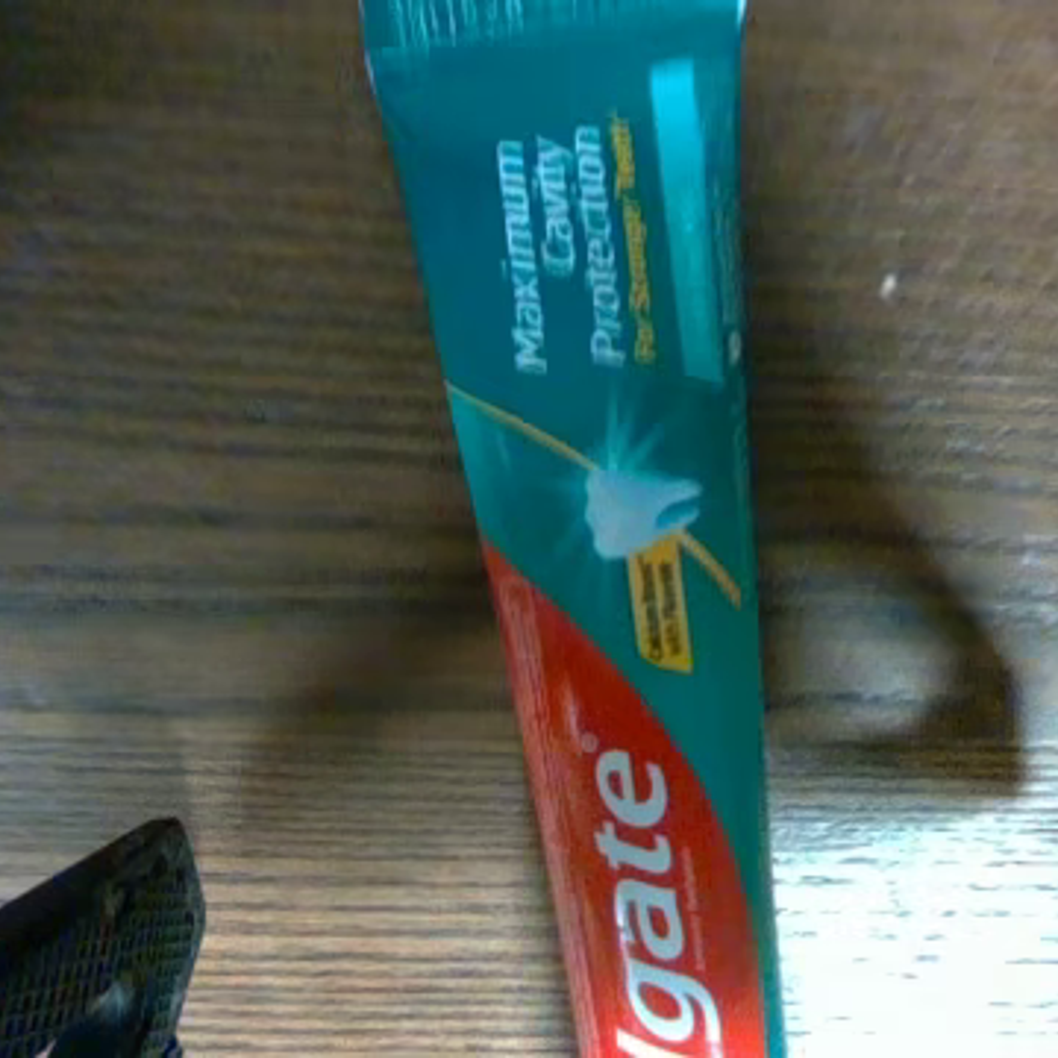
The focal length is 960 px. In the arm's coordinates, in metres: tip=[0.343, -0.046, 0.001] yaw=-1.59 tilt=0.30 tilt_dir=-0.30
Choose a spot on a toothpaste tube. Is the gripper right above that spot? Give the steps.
Toothpaste tube: at (562, 101)
Going straight down, the gripper lands at: (607, 876)
Gap right in the image ~ -0.004 m
Gap up in the image ~ 0.072 m
Image right, in the arm's axes = (cos(yaw), sin(yaw)) = (cos(-1.59), sin(-1.59)) = (-0.019, -1.000)
Image up, in the arm's axes = (-sin(yaw), cos(yaw)) = (1.000, -0.019)
Move = gap right * image right + gap up * image up = -0.004 * (-0.019, -1.000) + 0.072 * (1.000, -0.019) = (0.072, 0.003) m
Target = tip + move = (0.343, -0.046) + (0.072, 0.003) = (0.415, -0.043) m
Distance to move = sqrt(0.072**2 + 0.003**2) = 0.072 m
Lined up (within 0.02 m)? 0.072 >= 0.02, so no
